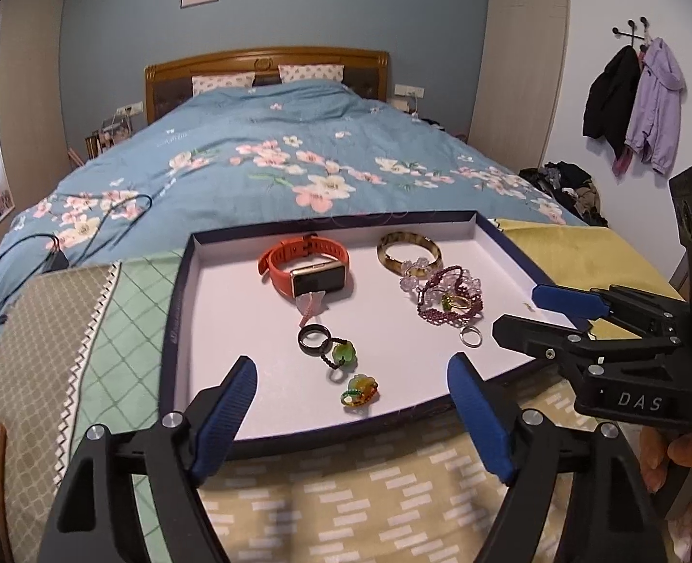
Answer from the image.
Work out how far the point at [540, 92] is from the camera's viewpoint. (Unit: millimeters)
1399 millimeters
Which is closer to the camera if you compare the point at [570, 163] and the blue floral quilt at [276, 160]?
The blue floral quilt at [276, 160]
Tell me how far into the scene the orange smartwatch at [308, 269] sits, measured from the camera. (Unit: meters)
0.213 meters
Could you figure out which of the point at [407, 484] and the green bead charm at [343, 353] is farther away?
The green bead charm at [343, 353]
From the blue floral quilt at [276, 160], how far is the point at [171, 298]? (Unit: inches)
20.3 inches
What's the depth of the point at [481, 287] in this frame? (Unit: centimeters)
25.4 centimeters
